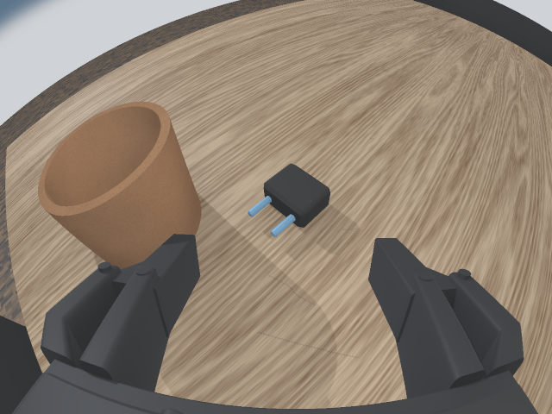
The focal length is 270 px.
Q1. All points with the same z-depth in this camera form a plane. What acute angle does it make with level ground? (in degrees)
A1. 36

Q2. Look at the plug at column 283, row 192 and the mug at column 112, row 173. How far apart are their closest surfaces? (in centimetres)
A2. 3.1

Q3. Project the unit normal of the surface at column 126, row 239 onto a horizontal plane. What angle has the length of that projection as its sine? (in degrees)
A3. 88

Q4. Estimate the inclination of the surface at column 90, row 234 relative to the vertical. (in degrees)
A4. 1

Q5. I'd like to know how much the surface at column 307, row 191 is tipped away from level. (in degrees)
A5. 0

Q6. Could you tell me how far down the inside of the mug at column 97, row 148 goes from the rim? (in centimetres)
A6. 5.9

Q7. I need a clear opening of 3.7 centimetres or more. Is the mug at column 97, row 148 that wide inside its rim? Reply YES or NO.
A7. YES

